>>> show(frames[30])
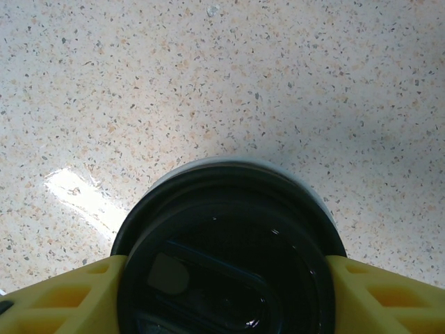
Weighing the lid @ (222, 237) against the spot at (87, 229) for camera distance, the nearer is the lid @ (222, 237).
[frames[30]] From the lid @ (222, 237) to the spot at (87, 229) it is 17.6 centimetres.
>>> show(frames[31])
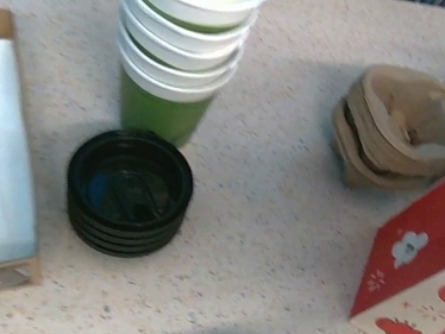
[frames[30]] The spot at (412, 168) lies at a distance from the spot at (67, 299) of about 23.9 centimetres.
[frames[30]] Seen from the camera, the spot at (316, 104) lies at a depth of 21.0 centimetres.
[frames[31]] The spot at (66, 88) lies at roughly 43.0 centimetres from the camera.
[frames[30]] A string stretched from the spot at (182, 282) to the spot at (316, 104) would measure 17.4 centimetres.
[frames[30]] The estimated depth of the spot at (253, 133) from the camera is 21.2 centimetres.
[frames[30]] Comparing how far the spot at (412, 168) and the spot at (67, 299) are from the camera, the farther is the spot at (412, 168).
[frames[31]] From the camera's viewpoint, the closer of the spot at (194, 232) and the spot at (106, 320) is the spot at (106, 320).
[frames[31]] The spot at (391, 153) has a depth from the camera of 38.3 centimetres.
